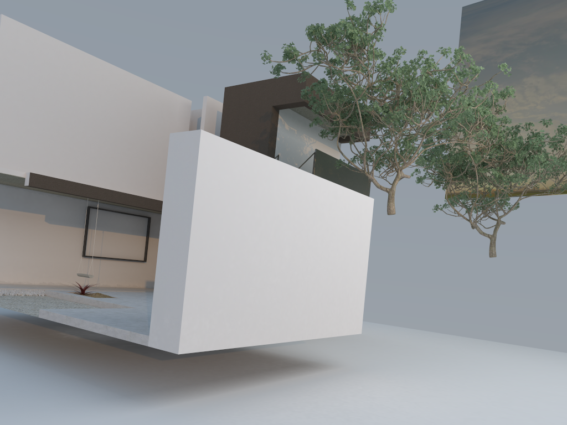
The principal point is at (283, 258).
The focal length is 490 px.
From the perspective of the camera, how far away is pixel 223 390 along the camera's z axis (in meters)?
6.25

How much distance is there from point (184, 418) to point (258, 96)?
9.82 metres

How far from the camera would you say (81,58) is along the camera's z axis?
473 inches

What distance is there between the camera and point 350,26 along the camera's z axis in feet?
25.8

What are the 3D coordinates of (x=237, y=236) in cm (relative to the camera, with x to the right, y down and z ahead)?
(-54, -26, 569)

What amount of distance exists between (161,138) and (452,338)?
10550 millimetres

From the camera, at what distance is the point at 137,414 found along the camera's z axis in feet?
16.4

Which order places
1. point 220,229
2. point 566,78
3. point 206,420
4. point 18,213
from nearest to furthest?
point 206,420 → point 220,229 → point 18,213 → point 566,78

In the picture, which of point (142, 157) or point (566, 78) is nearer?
point (142, 157)

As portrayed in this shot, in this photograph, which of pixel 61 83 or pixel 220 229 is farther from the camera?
pixel 61 83

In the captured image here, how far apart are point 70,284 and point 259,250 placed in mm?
7960

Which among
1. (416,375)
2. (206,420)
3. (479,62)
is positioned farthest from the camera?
(479,62)

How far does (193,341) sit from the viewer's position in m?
5.23

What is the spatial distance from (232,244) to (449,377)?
16.9ft

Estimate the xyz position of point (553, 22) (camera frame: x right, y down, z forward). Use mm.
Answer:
(10746, -9411, 19461)

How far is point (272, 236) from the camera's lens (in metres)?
6.23

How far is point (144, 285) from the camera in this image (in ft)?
46.0

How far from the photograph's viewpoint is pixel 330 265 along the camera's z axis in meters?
7.48

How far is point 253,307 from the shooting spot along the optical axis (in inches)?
237

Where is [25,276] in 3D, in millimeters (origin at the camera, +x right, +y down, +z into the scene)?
(-5947, 409, 11280)

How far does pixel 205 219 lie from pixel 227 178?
0.57m

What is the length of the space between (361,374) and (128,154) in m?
8.93

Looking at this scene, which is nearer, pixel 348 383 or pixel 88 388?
pixel 88 388
